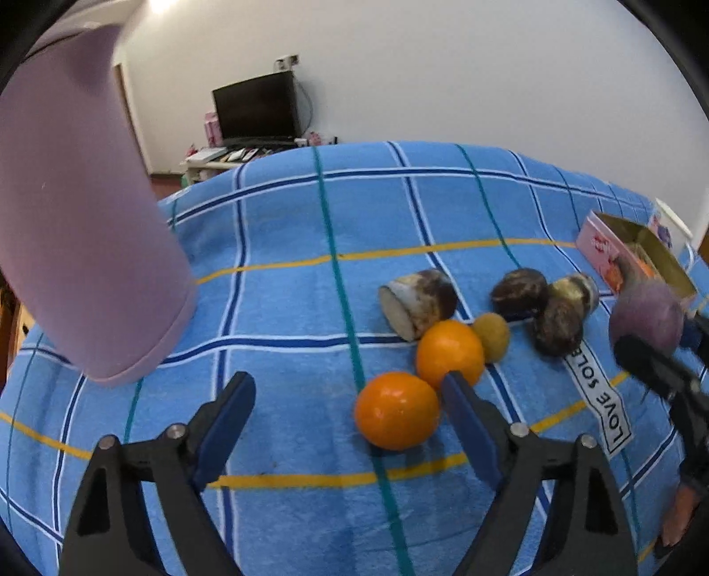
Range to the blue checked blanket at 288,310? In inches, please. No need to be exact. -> 7 inches or so.
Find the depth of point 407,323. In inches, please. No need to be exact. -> Close to 6 inches.
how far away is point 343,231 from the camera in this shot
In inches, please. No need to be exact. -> Point 343,231 sits about 9 inches away.
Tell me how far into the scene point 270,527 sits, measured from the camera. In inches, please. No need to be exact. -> That's 3 inches.
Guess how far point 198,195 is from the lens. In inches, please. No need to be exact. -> 9 inches or so.
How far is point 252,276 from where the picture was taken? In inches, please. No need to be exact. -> Roughly 8 inches.
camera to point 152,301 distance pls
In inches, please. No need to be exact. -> Looks like 6 inches.
